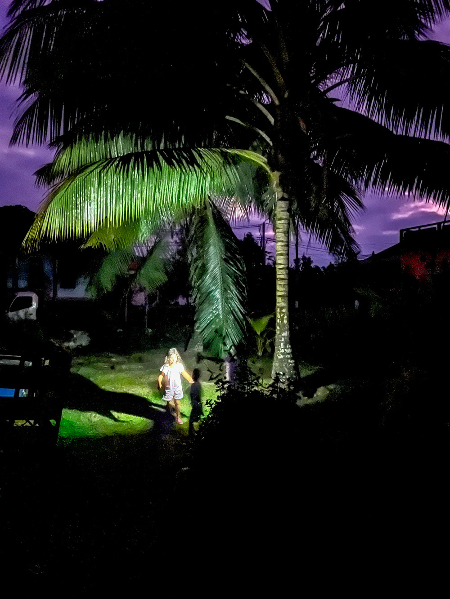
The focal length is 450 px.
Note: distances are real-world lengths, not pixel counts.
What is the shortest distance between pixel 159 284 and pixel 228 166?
6.73m

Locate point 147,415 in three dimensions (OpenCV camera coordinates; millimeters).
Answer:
(-1361, 2048, 7879)

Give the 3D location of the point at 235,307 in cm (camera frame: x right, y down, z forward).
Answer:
(18, 14, 767)

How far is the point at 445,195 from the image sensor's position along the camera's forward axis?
5715 mm

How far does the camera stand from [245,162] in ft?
24.2

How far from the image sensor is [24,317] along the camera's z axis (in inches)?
625

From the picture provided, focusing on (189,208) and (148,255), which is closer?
(189,208)

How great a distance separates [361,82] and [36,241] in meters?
5.30

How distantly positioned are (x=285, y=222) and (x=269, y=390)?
3086 millimetres

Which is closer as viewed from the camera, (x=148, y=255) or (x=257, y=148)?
(x=257, y=148)

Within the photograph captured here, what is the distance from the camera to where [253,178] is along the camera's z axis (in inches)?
349

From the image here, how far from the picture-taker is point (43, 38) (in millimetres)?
5422

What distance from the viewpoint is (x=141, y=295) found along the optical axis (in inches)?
1016

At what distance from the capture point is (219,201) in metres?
9.80

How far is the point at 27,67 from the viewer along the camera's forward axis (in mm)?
5508

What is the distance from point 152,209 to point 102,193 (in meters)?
0.67

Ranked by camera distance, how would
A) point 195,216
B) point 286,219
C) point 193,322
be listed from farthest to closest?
point 193,322 → point 195,216 → point 286,219

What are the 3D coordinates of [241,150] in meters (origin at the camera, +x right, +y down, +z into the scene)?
(0.26, -2.26, 6.76)

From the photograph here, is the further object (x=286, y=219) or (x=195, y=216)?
(x=195, y=216)

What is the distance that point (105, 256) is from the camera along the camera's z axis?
12.3 metres

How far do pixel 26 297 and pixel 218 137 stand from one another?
12.4m

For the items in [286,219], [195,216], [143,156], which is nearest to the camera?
[143,156]

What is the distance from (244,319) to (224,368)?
1.04 meters
